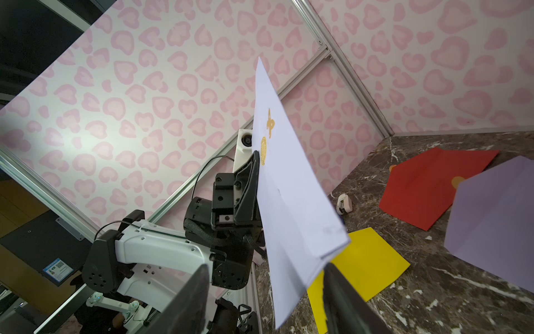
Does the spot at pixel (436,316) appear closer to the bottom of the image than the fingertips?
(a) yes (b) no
(a) yes

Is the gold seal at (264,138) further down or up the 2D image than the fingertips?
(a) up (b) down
(a) up

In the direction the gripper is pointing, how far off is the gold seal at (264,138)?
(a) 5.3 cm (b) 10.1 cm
(b) 10.1 cm

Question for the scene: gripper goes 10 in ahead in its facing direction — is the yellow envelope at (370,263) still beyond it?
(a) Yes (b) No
(b) No

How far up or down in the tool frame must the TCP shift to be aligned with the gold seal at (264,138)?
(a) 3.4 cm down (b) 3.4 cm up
(b) 3.4 cm up

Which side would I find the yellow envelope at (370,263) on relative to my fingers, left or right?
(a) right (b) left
(a) right

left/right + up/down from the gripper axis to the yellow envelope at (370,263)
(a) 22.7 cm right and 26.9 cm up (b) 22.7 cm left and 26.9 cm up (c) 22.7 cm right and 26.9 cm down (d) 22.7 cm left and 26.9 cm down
(c) 22.7 cm right and 26.9 cm down

